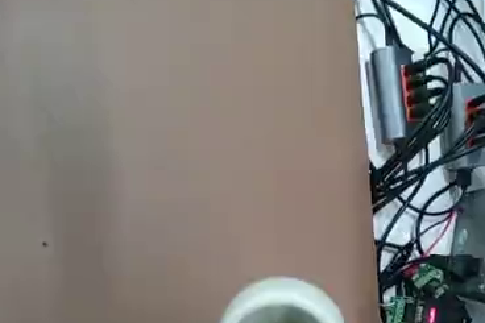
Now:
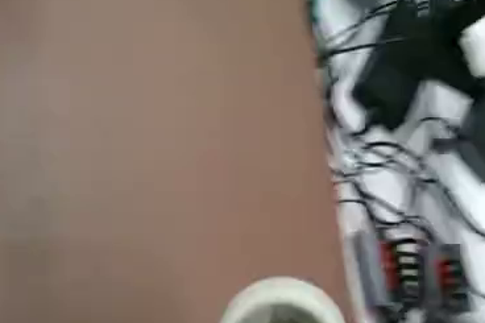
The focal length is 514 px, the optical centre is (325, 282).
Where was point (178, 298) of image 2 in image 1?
[153, 87]
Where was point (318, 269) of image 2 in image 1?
[324, 87]
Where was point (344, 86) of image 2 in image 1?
out of view
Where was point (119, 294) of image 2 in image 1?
[81, 69]
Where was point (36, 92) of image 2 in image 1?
out of view
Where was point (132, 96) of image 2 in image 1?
out of view
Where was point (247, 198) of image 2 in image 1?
out of view
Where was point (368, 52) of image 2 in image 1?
out of view
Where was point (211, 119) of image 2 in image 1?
out of view
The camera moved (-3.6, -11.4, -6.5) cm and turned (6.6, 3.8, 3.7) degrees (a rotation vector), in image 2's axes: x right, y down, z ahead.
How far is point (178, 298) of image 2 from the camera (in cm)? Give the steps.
Match in image 1: (153, 87)
Lens distortion: small
With the camera's turn undone = (153, 87) rotated by (-6.6, -3.8, -3.7) degrees = (111, 160)
Shift in y = 160 - 298 = -138 px
Pixels from centre = 160 - 282 = -122 px
Depth = (focal length * move down - pixels from centre * move ahead) / shift = (514 * (-11.4) - (-122) * (-6.5)) / (-138) = (-5859.6 - 793) / (-138) = -6652.6 / (-138) = 48.2 cm
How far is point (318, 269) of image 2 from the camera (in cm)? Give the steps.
Match in image 1: (324, 87)
Lens distortion: small
With the camera's turn undone = (324, 87) rotated by (-6.6, -3.8, -3.7) degrees = (280, 153)
Shift in y = 153 - 269 = -116 px
Pixels from centre = 153 - 282 = -129 px
Depth = (focal length * move down - pixels from centre * move ahead) / shift = (514 * (-11.4) - (-129) * (-6.5)) / (-116) = (-5859.6 - 838.5) / (-116) = -6698.1 / (-116) = 57.7 cm
